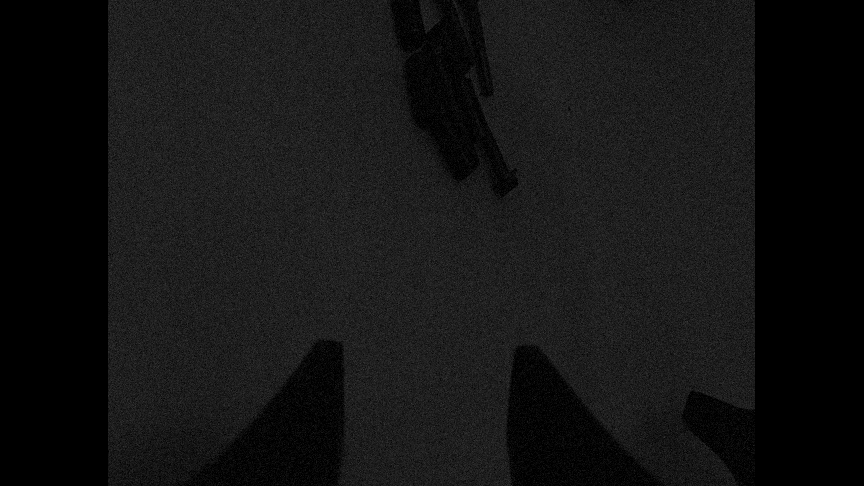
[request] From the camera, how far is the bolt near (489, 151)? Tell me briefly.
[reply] Roughly 306 mm from the viewpoint.
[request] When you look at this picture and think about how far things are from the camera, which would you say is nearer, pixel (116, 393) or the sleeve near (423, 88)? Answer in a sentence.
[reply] Pixel (116, 393) is in front.
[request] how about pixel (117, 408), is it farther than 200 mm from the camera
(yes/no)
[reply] no
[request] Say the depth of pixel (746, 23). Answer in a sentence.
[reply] That's 607 mm.
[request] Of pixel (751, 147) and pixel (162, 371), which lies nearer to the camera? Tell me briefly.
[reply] Pixel (162, 371), by the look of it.
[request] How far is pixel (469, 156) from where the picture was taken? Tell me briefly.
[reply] Approximately 275 mm.
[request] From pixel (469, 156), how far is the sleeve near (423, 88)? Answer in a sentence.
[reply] They're about 41 mm apart.
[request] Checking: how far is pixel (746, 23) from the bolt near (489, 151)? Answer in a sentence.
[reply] I'd say 479 mm.
